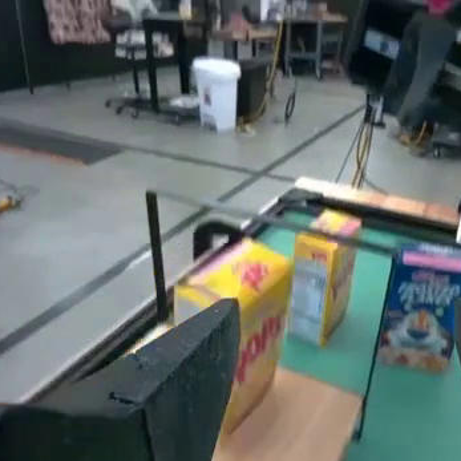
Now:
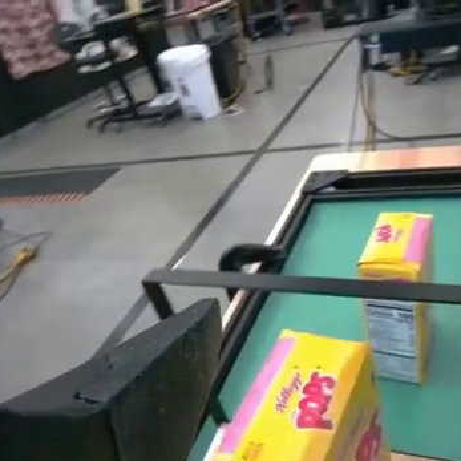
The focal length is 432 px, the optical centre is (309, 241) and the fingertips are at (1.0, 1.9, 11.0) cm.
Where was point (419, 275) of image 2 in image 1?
[335, 256]
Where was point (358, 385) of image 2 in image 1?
[279, 284]
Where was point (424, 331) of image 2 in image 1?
[331, 307]
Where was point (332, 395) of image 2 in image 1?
[264, 277]
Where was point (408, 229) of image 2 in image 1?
[340, 225]
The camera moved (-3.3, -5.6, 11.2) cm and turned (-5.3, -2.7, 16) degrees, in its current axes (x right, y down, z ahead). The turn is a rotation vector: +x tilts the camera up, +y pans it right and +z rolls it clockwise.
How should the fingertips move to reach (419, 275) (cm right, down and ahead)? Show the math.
Same point in image 1: (335, 256)
Lens distortion: small
With the camera's turn undone = (335, 256) rotated by (5.3, 2.7, -16) degrees = (353, 206)
Shift in y = 206 - 275 = -69 px
Pixels from centre = 206 - 241 = -35 px
Depth = (focal length * move down - pixels from centre * move ahead) / shift = (432 * (-5.6) - (-35) * 11.2) / (-69) = (-2419.2 - (-392)) / (-69) = -2027.2 / (-69) = 29.4 cm
Right of the camera = (x - centre x) * depth / focal length = (419 - 309) * 29.4 / 432 = 7.5 cm
Down from the camera = (y - centre y) * depth / focal length = (275 - 241) * 29.4 / 432 = 2.3 cm
Offset = (right, down, depth) - fingertips = (7.5, 2.3, 29.4) - (1.0, 1.9, 11.0) = (6.5, 0.4, 18.4) cm
Would the fingertips close on that exact spot? no
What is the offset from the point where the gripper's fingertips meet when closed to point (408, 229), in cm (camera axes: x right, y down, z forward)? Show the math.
Same point in image 1: (340, 225)
Lens distortion: small
With the camera's turn undone = (340, 225) rotated by (5.3, 2.7, -16) degrees = (349, 174)
Shift in x = 349 - 408 = -59 px
Pixels from centre = 349 - 309 = 40 px
Depth = (focal length * move right - pixels from centre * move ahead) / shift = (432 * (-3.3) - 40 * 11.2) / (-59) = (-1425.6 - 448) / (-59) = -1873.6 / (-59) = 31.8 cm
Right of the camera = (x - centre x) * depth / focal length = (408 - 309) * 31.8 / 432 = 7.3 cm
Down from the camera = (y - centre y) * depth / focal length = (229 - 241) * 31.8 / 432 = -0.9 cm
Offset = (right, down, depth) - fingertips = (7.3, -0.9, 31.8) - (1.0, 1.9, 11.0) = (6.3, -2.8, 20.8) cm
Would the fingertips close on that exact spot? no
